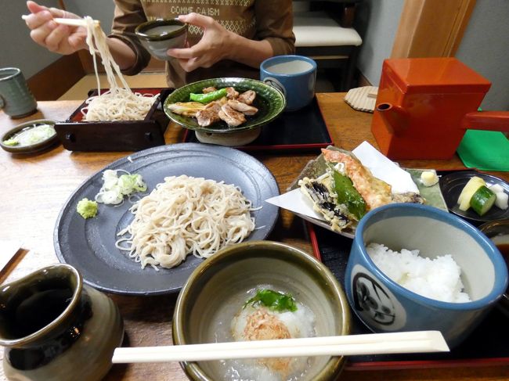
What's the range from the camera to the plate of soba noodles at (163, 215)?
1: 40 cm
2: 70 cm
1
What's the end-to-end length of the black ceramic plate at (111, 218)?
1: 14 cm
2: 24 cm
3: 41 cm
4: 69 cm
2
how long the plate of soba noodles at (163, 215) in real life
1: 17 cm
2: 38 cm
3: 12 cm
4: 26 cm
4
